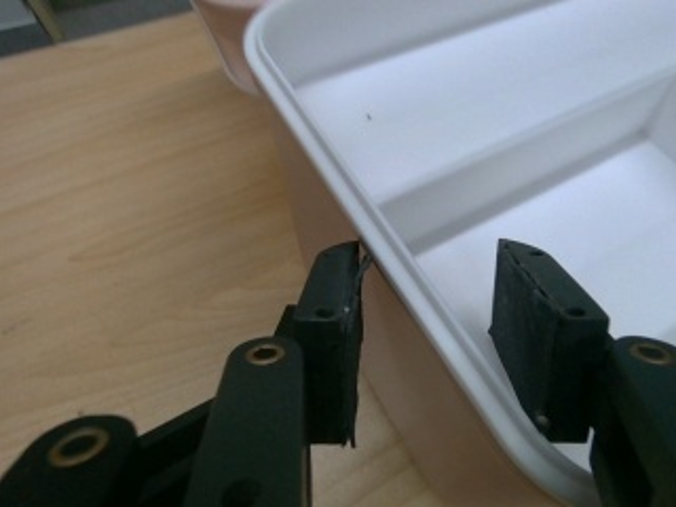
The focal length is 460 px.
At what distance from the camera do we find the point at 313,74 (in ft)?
0.631

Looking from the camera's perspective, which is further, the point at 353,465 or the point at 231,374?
the point at 353,465

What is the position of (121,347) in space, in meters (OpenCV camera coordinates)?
(-0.099, 0.043, 0.218)

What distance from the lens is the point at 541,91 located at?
0.189 metres

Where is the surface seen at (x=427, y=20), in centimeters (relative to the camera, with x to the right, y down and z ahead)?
(3.9, -10.2, 19.6)

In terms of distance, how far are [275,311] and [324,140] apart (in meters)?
0.130

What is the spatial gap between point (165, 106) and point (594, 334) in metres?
0.296

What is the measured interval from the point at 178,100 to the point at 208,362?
0.179 metres

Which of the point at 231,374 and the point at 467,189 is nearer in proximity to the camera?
the point at 231,374

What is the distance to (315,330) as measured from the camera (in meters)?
0.072

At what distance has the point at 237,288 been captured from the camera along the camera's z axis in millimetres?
233

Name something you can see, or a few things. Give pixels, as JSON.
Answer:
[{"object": "pink wall", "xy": [398, 370]}]

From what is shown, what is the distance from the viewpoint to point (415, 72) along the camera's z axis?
0.196m

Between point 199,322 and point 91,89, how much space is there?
0.616 feet

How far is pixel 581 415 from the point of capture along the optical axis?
0.074 meters

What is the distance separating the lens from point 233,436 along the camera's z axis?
5.4cm

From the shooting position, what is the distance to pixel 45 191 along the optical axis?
0.267 metres

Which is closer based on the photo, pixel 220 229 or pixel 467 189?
pixel 467 189
